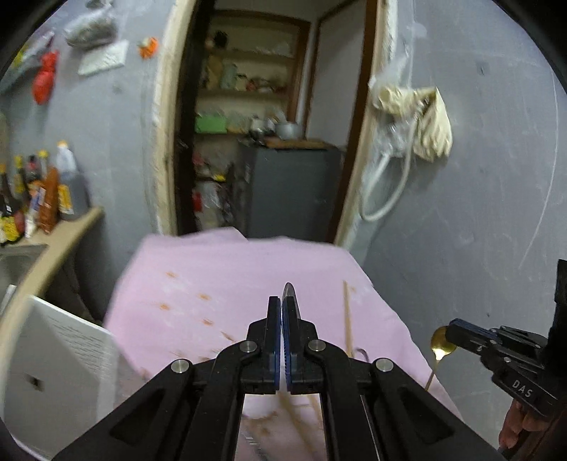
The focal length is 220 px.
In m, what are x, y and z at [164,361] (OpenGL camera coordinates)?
(-0.149, -0.147, -0.224)

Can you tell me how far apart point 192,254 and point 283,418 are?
12.59 inches

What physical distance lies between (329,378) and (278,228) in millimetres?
1156

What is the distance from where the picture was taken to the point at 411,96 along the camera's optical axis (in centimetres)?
47.2

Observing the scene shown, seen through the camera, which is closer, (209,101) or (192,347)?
(192,347)

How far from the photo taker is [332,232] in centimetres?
98.4

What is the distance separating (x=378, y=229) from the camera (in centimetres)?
86.3

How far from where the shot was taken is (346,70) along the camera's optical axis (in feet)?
3.072

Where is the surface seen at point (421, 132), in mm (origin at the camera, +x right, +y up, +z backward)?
(432, 351, -497)

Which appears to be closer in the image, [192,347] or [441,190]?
[192,347]

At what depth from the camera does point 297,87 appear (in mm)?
1459

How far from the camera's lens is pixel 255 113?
165.0 cm

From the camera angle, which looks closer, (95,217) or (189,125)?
(95,217)

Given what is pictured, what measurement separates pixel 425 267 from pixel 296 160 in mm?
769

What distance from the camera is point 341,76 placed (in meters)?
1.003

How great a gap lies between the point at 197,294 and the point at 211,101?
5.929 feet

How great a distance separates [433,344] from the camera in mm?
151

